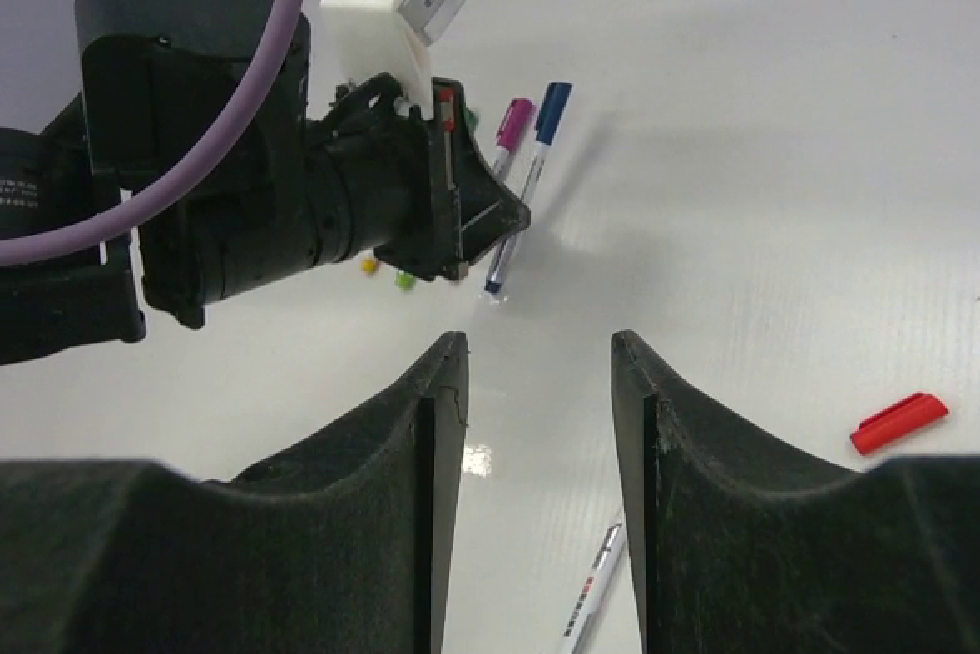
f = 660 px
Suppose a radar at the camera lens pinged once. Would the echo off the magenta-capped pen @ (519, 115) arrive after the echo off the red cap @ (919, 408)? yes
Coming at the red cap @ (919, 408) from the same side as the blue pen @ (556, 99): is that the left or right in the camera image? left
To set a sponge in the same half of the image as the red cap @ (919, 408), should the robot put it in the right or left half? right
In a depth map coloured red for near and blue for far, would the blue pen @ (556, 99) be redder than the red cap @ (919, 408)? no
